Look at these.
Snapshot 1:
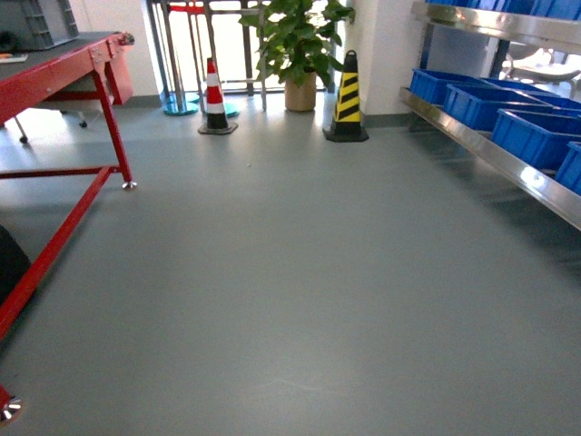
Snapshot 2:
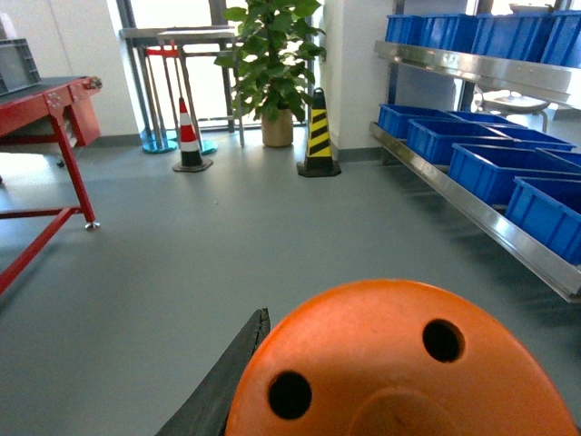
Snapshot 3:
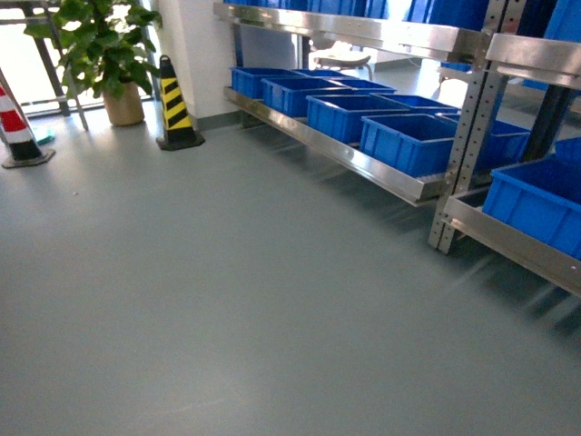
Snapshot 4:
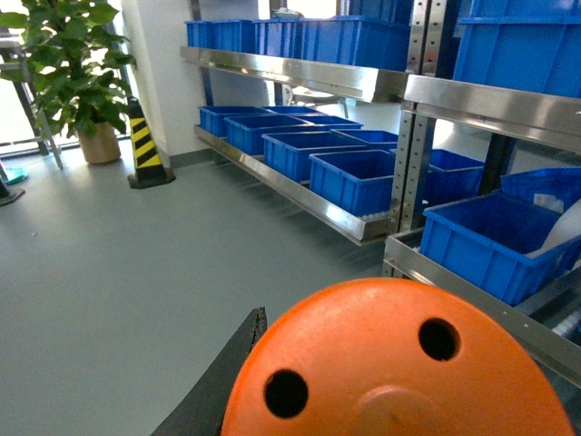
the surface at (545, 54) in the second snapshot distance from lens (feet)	4.0
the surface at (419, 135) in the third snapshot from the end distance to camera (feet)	7.1
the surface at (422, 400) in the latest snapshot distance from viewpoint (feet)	0.2
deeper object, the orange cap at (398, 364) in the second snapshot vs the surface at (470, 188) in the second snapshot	surface at (470, 188) in the second snapshot
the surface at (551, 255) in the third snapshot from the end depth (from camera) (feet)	4.1
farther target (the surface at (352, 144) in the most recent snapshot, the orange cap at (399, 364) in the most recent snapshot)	surface at (352, 144) in the most recent snapshot
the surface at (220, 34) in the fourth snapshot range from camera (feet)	6.8
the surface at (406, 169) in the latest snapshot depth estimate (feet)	4.4
